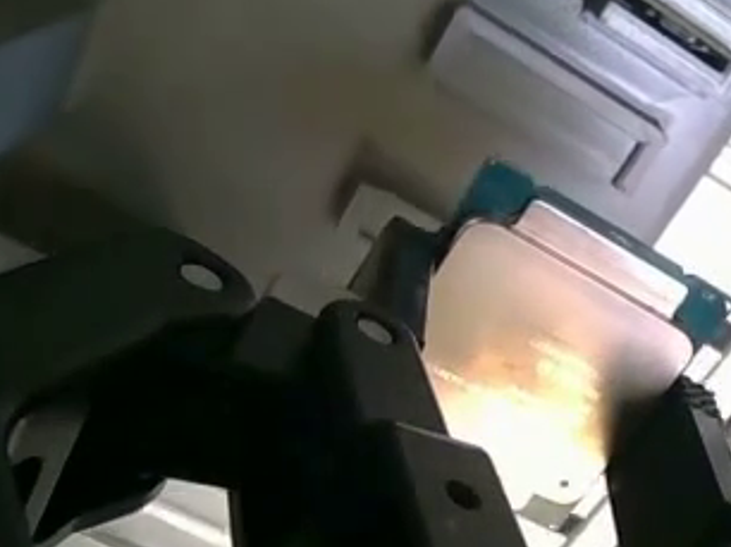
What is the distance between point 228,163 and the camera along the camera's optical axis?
247 mm

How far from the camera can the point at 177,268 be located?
0.358 feet

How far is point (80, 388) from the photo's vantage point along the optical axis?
90mm

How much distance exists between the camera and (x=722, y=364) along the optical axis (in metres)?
0.26

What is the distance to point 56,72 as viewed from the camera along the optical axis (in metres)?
0.23

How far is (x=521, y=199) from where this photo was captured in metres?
0.13

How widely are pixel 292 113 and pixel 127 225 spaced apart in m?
0.05

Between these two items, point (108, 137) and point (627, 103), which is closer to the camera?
point (627, 103)

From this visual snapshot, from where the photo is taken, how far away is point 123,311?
9.8cm

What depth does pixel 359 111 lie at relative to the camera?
0.24 meters

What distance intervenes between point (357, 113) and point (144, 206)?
0.06m

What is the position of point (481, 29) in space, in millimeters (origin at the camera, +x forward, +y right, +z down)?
(219, 27, -55)

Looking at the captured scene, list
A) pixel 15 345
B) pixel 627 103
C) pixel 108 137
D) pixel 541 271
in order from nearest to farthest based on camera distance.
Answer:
pixel 15 345
pixel 541 271
pixel 627 103
pixel 108 137

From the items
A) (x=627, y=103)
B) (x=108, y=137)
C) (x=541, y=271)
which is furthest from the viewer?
(x=108, y=137)

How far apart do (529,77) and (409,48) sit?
0.097ft

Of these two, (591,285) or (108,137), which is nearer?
(591,285)

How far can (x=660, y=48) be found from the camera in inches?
7.97

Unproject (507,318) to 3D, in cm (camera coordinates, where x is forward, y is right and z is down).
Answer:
(13.9, 2.1, 0.7)

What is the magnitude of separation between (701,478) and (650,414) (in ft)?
0.07

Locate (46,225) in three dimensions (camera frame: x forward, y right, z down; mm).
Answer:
(258, -80, -11)

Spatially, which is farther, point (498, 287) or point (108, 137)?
point (108, 137)

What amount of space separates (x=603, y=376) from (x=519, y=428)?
16 mm

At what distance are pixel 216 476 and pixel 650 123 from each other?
0.514ft
